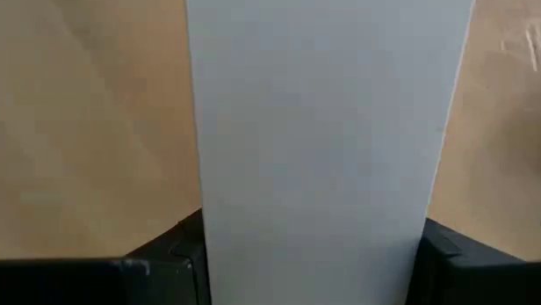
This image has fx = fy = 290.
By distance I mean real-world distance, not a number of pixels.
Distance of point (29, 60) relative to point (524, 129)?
8.4in.
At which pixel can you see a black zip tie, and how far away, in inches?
No black zip tie in this image.
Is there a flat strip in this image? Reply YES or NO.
YES.
